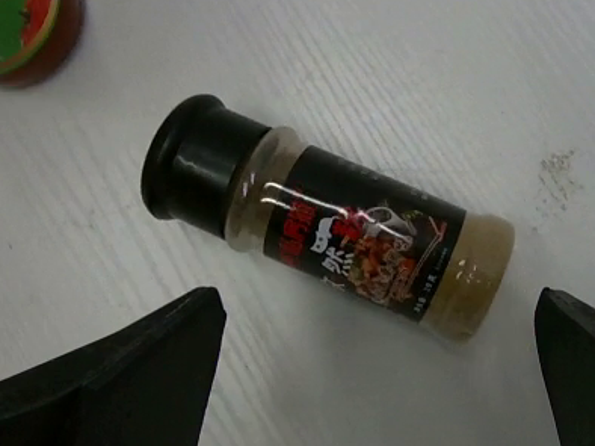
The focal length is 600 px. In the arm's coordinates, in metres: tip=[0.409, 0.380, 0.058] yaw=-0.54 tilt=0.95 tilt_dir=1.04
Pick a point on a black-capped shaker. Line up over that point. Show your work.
Black-capped shaker: at (329, 235)
Spot straight below the gripper: (377, 297)
Error right in the picture ≈ -0.013 m
Error up in the picture ≈ 0.017 m
Picture right, in the arm's axes = (cos(yaw), sin(yaw)) = (cos(-0.54), sin(-0.54)) = (0.858, -0.514)
Picture up, in the arm's axes = (-sin(yaw), cos(yaw)) = (0.514, 0.858)
Move = error right · picture right + error up · picture up = -0.013 · (0.858, -0.514) + 0.017 · (0.514, 0.858) = (-0.002, 0.021) m
Target = tip + move = (0.409, 0.380) + (-0.002, 0.021) = (0.407, 0.401) m
Distance to move = √((-0.002)² + 0.021²) = 0.021 m
Lined up before moving (within 0.02 m)? 0.021 ≥ 0.02, so no
